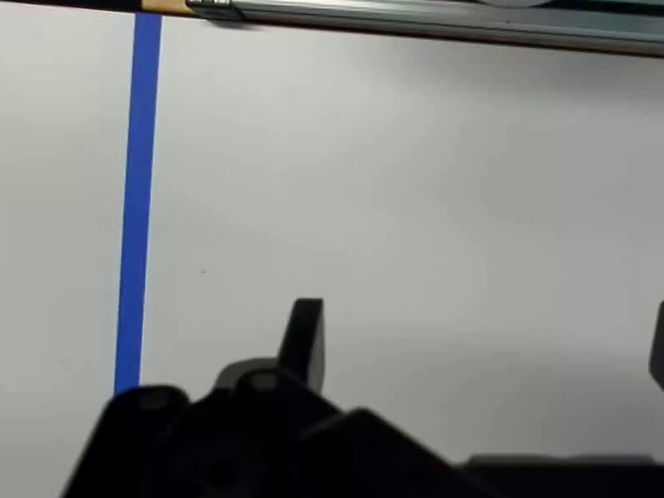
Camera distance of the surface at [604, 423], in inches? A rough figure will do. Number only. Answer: 20
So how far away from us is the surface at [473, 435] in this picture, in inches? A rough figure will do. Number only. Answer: 21
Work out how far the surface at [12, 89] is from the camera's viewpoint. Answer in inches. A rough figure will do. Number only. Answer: 22
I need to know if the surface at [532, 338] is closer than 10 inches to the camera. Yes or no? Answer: no
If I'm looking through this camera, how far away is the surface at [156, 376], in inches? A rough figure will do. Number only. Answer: 23
